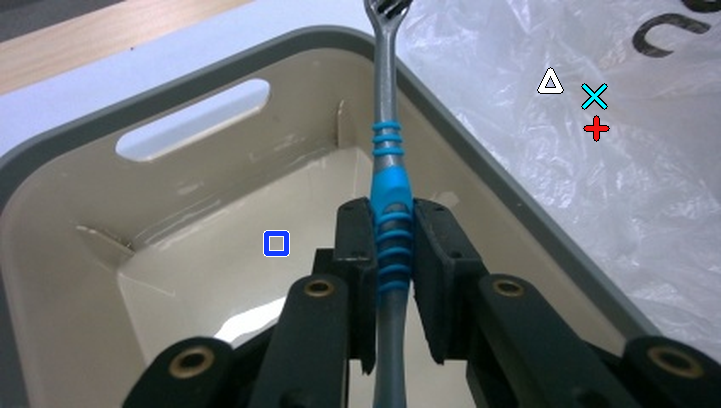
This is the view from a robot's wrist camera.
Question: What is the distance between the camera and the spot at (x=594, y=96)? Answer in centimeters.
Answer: 28.4 cm.

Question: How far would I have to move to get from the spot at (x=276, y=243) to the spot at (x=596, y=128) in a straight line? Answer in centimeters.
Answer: 24.4 cm.

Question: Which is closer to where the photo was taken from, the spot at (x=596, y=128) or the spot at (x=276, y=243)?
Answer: The spot at (x=276, y=243).

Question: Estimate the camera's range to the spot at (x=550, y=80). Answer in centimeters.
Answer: 29.0 cm.

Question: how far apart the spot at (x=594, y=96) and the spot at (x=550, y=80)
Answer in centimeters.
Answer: 3.5 cm.

